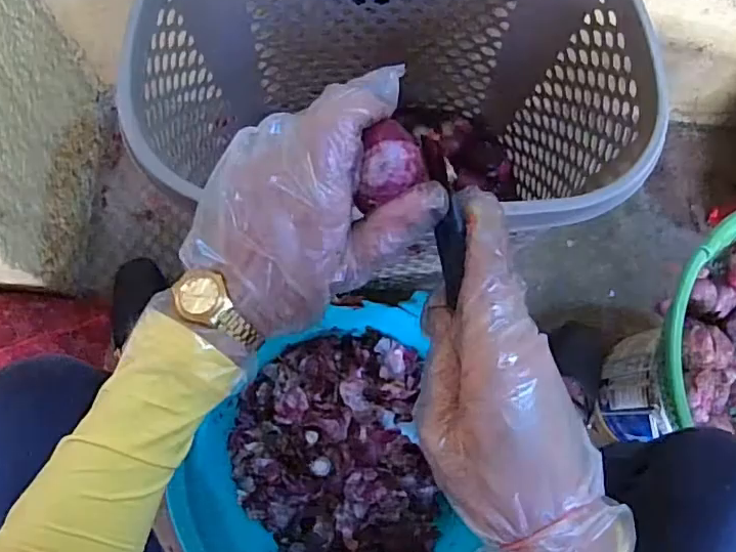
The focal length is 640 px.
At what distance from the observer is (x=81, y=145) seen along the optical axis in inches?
31.57

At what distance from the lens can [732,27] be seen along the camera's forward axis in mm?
680

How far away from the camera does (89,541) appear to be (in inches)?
10.91

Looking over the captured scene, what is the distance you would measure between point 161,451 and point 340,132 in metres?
0.18

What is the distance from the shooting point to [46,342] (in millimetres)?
713

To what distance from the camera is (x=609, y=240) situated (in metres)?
0.87

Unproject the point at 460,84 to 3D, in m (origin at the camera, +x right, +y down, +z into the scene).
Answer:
(0.122, -0.256, 0.814)

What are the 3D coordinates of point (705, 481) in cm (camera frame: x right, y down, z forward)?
(22.5, 13.6, 36.4)

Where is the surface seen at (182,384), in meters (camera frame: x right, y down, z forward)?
(-0.091, 0.053, 0.300)

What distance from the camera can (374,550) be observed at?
714 millimetres

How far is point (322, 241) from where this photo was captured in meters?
0.30

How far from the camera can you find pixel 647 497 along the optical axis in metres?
0.40

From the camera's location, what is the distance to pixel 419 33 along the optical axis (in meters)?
0.73
